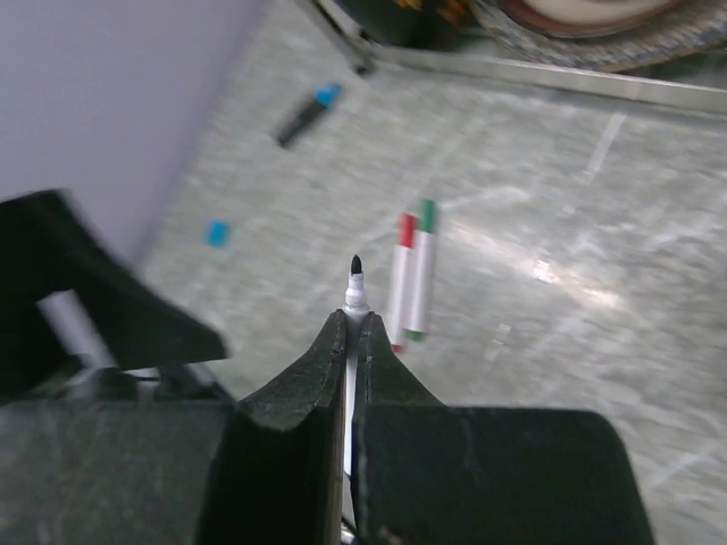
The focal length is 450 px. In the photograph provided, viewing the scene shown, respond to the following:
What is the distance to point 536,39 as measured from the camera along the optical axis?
1.120 ft

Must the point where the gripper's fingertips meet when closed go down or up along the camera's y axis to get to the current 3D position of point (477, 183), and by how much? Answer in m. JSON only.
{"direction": "up", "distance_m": 0.093}

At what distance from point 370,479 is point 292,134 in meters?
0.522

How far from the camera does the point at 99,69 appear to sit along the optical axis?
0.539m

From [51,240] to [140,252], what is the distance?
0.491 m

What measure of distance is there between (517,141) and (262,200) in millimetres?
298

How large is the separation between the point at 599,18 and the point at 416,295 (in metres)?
0.243

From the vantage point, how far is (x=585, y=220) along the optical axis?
1.077 feet

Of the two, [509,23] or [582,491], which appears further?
[509,23]

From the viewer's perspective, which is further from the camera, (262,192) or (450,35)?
(262,192)

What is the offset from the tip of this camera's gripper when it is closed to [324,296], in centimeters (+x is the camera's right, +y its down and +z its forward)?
(-4.2, 0.8, 29.8)

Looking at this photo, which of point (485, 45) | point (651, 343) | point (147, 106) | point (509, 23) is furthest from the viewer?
point (147, 106)

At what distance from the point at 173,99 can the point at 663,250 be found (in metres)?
0.607

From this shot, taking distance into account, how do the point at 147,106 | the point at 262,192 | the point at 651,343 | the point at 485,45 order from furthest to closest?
1. the point at 147,106
2. the point at 262,192
3. the point at 485,45
4. the point at 651,343

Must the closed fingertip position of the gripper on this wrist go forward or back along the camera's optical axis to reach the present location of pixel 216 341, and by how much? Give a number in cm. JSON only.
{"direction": "forward", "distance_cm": 6.5}

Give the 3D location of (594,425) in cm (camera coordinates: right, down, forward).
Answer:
(1.7, 1.2, 3.4)

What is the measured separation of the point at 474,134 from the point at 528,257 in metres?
0.125

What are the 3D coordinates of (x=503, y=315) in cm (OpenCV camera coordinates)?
(10.2, 3.5, 34.5)

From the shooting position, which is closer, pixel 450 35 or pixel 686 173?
pixel 686 173

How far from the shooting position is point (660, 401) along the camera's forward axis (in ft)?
0.916

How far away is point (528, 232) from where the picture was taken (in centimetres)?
35.0

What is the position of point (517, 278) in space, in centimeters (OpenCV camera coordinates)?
(11.3, 0.7, 34.6)

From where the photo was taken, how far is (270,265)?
49.9cm

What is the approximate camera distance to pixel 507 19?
353mm

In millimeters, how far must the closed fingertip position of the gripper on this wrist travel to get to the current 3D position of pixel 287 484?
96

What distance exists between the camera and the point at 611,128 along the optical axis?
13.12 inches

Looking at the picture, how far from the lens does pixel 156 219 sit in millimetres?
662
